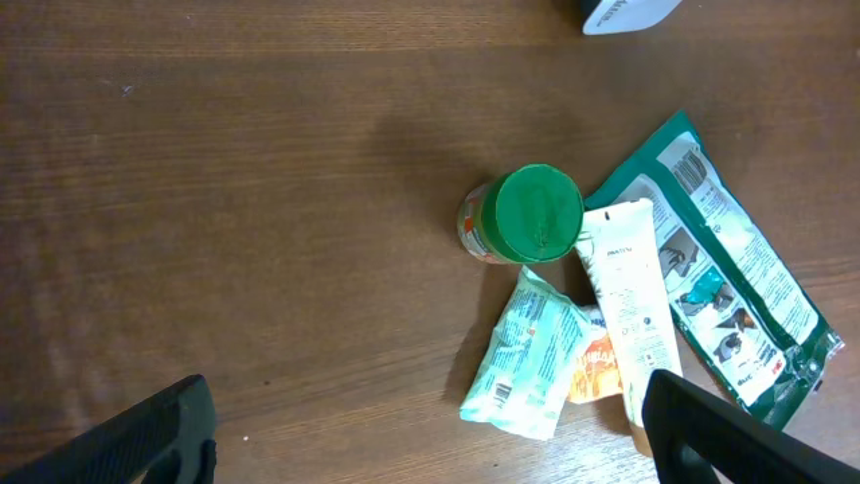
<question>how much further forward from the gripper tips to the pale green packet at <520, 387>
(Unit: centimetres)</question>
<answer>Roughly 18.5 centimetres</answer>
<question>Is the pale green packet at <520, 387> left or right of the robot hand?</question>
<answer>Right</answer>
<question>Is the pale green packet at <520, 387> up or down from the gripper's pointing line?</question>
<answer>Down</answer>
